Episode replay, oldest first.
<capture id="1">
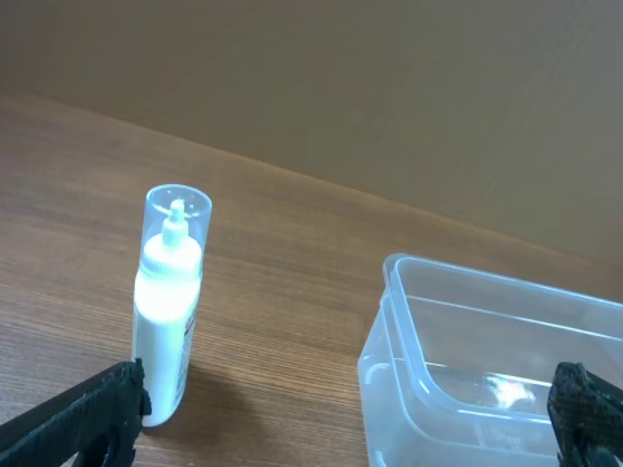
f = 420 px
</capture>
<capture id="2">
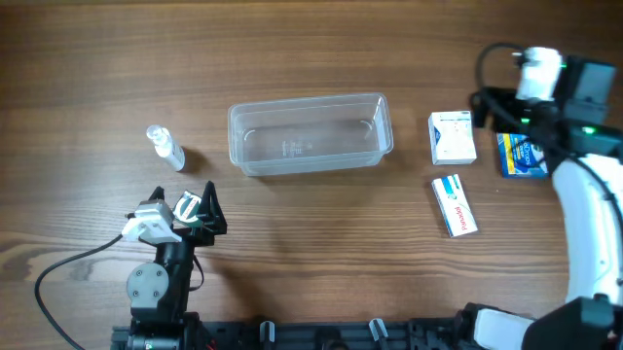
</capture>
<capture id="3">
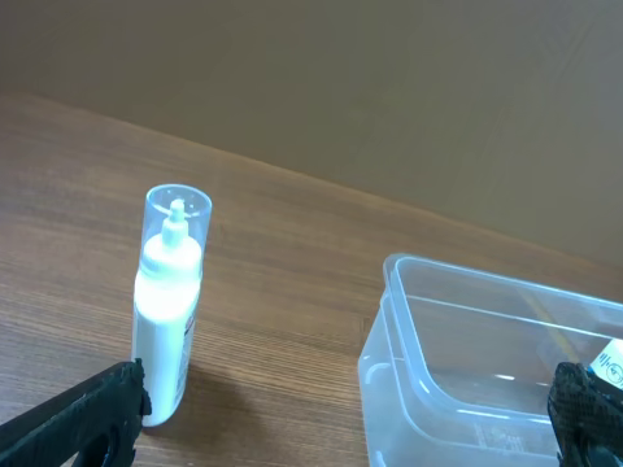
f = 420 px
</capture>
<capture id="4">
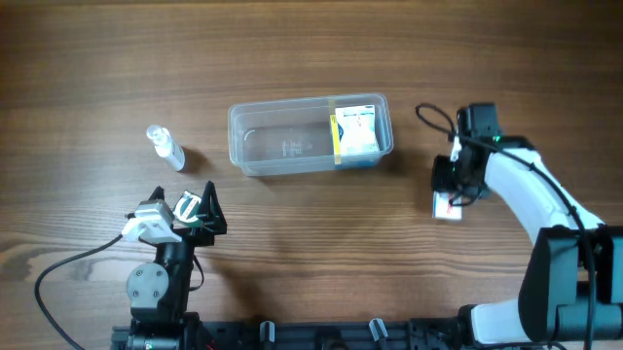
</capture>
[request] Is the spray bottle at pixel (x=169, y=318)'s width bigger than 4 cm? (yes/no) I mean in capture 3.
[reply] No
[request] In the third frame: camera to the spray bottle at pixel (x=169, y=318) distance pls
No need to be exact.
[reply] 20 cm
